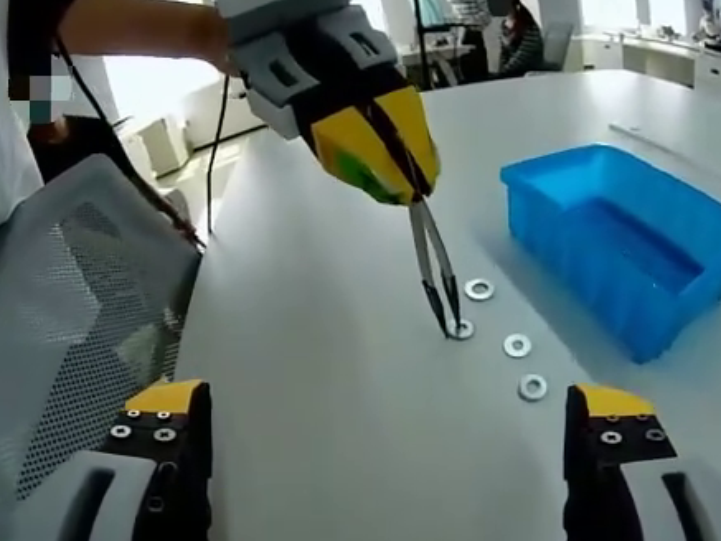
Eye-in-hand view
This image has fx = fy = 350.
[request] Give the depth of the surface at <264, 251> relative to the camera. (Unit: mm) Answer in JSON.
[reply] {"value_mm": 316}
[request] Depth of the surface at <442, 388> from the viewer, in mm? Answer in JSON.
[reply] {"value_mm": 169}
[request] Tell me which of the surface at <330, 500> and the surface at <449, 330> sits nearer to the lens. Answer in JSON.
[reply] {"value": "surface at <330, 500>"}
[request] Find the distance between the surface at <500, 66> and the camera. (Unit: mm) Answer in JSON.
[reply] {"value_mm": 1846}
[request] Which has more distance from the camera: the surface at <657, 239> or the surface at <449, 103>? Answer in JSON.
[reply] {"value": "surface at <449, 103>"}
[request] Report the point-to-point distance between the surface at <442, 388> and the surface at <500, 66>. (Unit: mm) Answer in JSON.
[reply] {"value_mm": 2331}
